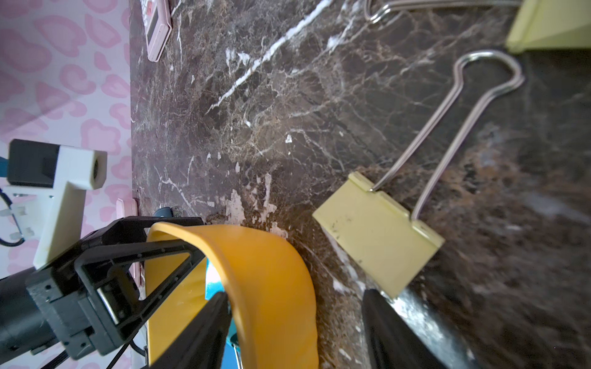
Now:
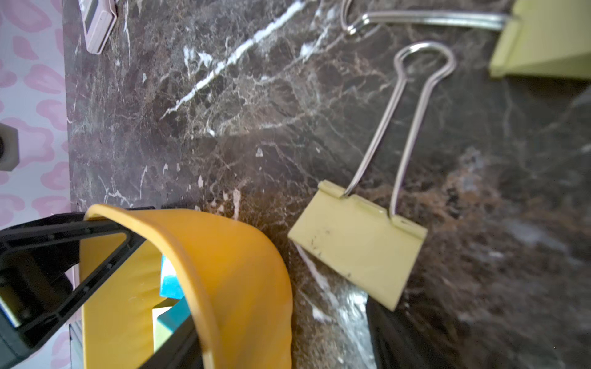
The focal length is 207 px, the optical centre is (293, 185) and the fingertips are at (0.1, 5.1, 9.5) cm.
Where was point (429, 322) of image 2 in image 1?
[444, 294]
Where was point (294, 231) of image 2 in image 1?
[318, 213]
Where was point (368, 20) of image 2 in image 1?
[389, 9]
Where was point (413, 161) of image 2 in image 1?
[431, 139]
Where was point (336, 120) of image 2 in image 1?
[359, 104]
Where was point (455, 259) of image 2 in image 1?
[471, 233]
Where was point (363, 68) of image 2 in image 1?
[384, 54]
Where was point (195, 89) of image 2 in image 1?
[235, 86]
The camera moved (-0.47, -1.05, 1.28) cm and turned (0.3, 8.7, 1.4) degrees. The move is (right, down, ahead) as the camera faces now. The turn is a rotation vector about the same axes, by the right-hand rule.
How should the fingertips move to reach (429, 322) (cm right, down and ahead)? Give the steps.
Same point in image 1: (444, 294)
Lens distortion: small
With the camera's turn undone = (444, 294) rotated by (-0.3, -8.7, -1.4) degrees = (403, 282)
Disparity in y = 282 - 322 = -40 px
Pixels from centre = 282 - 185 = 97 px
Depth = (focal length × move down - pixels from centre × move ahead) / disparity = (207 × (-1.05) - 97 × 1.28) / (-40) = (-217.35 - 124.16) / (-40) = -341.51 / (-40) = 8.5 cm
Right of the camera ≈ 5.6 cm
Down from the camera ≈ 5.3 cm
Offset = (right, down, depth) - fingertips = (5.6, 5.3, 8.5) - (0.1, 5.1, 9.5) = (5.5, 0.2, -1.0) cm
Is that point where the fingertips would close? no
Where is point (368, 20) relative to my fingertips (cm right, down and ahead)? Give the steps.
Same point in image 1: (389, 9)
Lens distortion: small
With the camera's turn undone = (389, 9) rotated by (-0.3, -8.7, -1.4) degrees = (349, 18)
Disparity in x = 349 - 368 = -19 px
Pixels from centre = 349 - 293 = 56 px
Depth = (focal length × move right - pixels from centre × move ahead) / disparity = (207 × (-0.47) - 56 × 1.28) / (-19) = (-97.29 - 71.68) / (-19) = -168.97 / (-19) = 8.9 cm
Right of the camera ≈ 3.2 cm
Down from the camera ≈ -6.6 cm
Offset = (right, down, depth) - fingertips = (3.2, -6.6, 8.9) - (0.1, 5.1, 9.5) = (3.1, -11.7, -0.6) cm
Is that point where the fingertips would close? no
